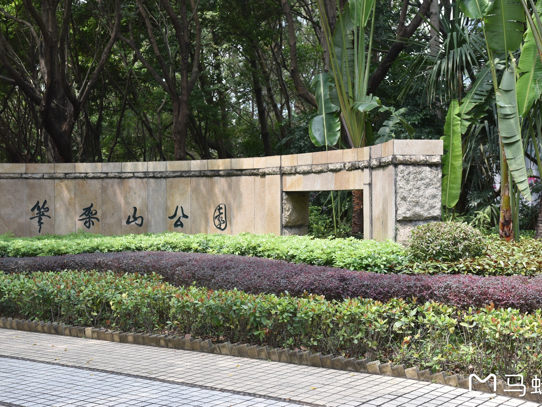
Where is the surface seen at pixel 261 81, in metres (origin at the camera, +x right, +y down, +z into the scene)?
(-0.36, -4.85, 22.65)

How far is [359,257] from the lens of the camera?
8403 millimetres

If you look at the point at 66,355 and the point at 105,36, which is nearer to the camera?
the point at 66,355

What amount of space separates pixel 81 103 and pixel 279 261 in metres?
10.4

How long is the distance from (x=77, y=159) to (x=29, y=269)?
1633 centimetres

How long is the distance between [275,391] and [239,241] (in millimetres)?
6170

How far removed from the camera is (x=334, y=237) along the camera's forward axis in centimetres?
1269

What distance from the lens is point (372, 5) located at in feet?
38.3

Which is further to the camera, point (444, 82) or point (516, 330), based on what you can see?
point (444, 82)

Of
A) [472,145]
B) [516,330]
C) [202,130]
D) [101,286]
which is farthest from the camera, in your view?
[202,130]

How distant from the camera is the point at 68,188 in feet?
48.9

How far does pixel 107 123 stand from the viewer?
104 ft

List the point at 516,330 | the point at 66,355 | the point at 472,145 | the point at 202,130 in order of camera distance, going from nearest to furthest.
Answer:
the point at 516,330 → the point at 66,355 → the point at 472,145 → the point at 202,130

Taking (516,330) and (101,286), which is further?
(101,286)

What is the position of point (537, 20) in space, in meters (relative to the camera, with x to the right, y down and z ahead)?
(4.37, -3.00, 9.24)

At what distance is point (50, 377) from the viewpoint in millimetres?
4979

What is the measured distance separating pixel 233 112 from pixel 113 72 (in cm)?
649

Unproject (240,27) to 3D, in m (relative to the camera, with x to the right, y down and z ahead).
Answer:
(-1.06, -6.05, 19.61)

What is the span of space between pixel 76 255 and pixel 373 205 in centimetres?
537

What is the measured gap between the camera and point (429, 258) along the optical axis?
8.16 m

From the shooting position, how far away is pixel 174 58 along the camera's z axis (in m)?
21.9

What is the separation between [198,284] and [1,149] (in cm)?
3104

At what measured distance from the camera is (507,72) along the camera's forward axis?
9.82 meters
